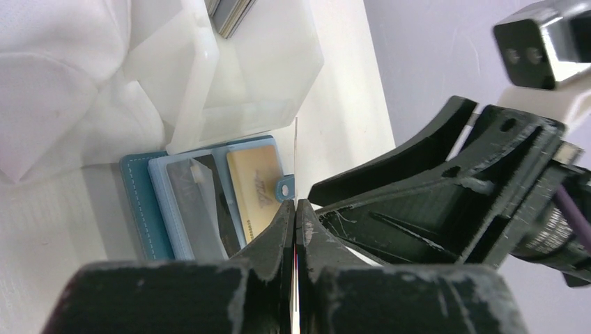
The camera is separated from point (x=163, y=81) by 17.2 cm.
Between point (x=462, y=58) and point (x=281, y=52), the one more in the foreground is point (x=281, y=52).
Point (x=445, y=41) sits deeper in the scene than point (x=67, y=35), by 44.9 cm.
Point (x=163, y=81) and point (x=67, y=35) are 4.7 cm apart.
Of point (x=147, y=85) and point (x=232, y=203), the lower depth value goes to point (x=147, y=85).
The actual distance between point (x=445, y=41) and point (x=232, y=203) is close to 55.8 cm.
